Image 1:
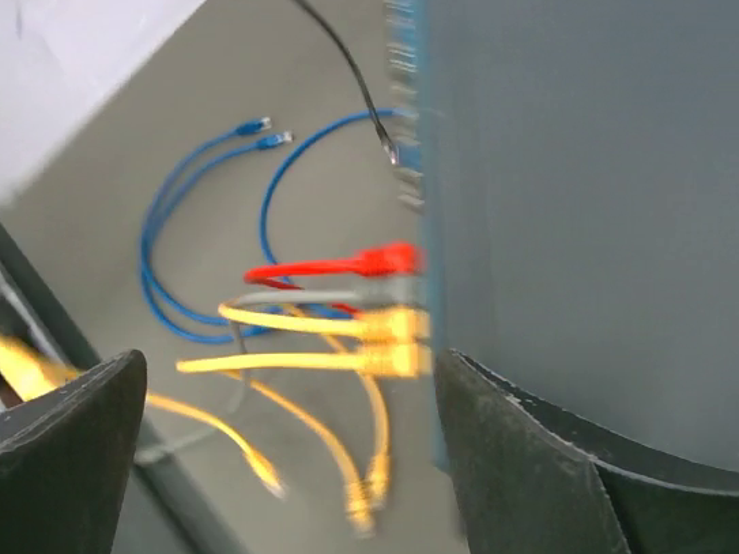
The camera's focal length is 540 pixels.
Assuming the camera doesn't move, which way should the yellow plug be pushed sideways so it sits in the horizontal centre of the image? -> right
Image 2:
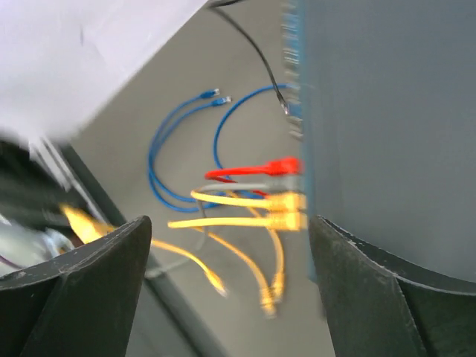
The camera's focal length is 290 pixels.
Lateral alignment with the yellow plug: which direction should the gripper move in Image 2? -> left
